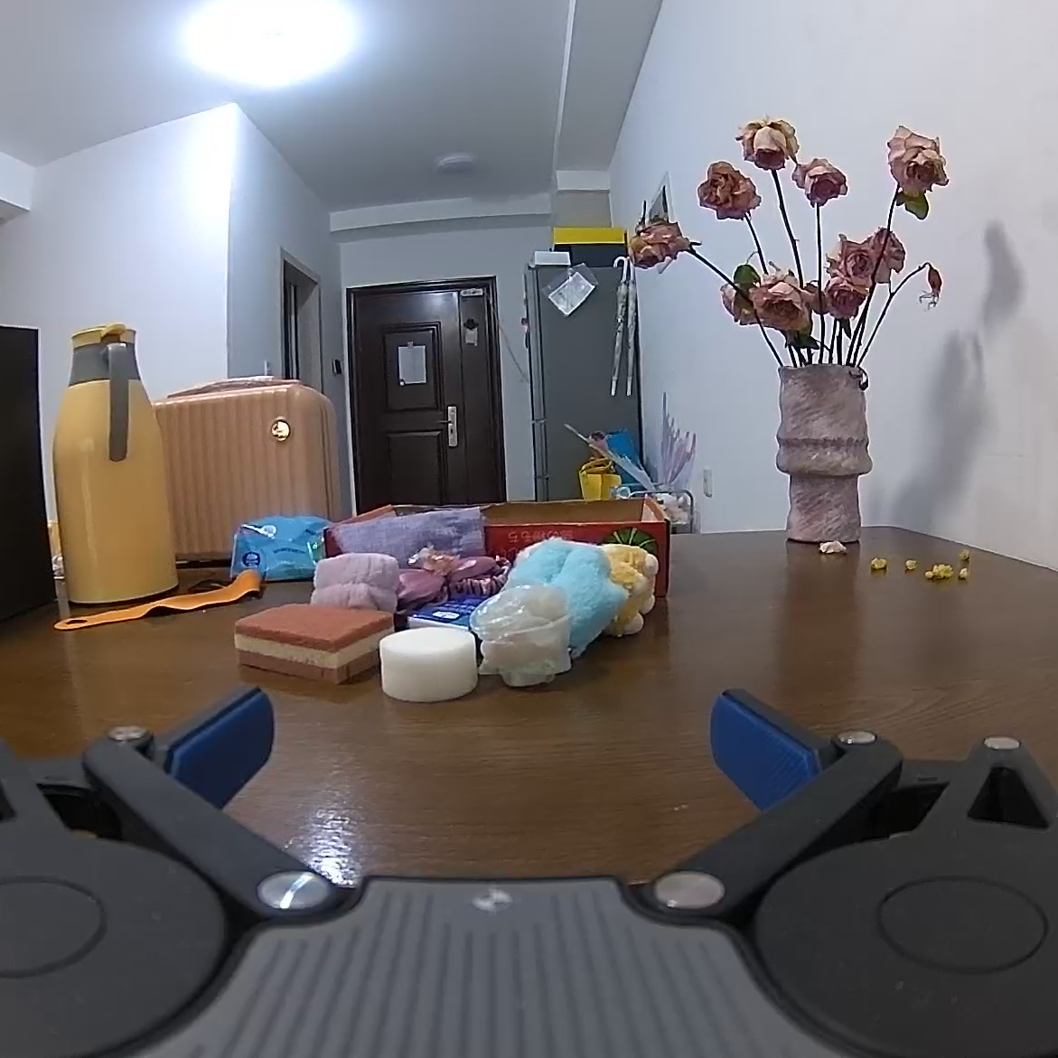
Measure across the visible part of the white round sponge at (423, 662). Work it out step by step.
True size ~ 5.9 cm
Edges: (379, 662), (478, 662)
Apparent size = 478 - 379 = 99 px
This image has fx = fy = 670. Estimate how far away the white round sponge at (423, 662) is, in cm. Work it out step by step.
Depth = focal length * true size / apparent size = 670 * 5.9 / 99 = 39.9 cm
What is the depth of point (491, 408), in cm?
513.5
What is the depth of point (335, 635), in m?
0.426
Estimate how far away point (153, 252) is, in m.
2.842
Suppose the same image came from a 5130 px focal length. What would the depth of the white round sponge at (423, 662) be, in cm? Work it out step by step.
Depth = focal length * true size / apparent size = 5130 * 5.9 / 99 = 305.7 cm
